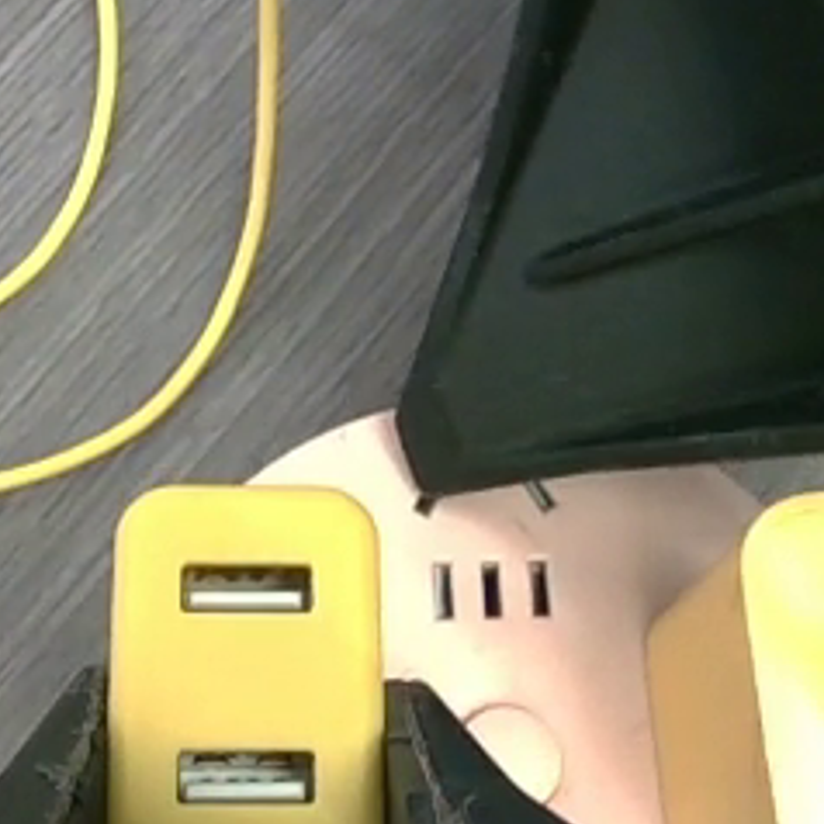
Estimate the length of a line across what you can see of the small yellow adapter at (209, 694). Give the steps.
Real span ≈ 2.5 cm
Edge pixels: (109, 694), (382, 694)
Span in pixels = 382 - 109 = 273 px
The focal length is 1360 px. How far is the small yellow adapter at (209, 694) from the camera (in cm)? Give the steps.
Depth = focal length × real span / span in pixels = 1360 × 2.5 / 273 = 12.5 cm
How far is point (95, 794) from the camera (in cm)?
11.8
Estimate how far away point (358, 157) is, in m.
0.22
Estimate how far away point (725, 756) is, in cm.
15.3
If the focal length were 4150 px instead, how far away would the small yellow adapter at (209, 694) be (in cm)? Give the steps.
Depth = focal length × real span / span in pixels = 4150 × 2.5 / 273 = 38.0 cm
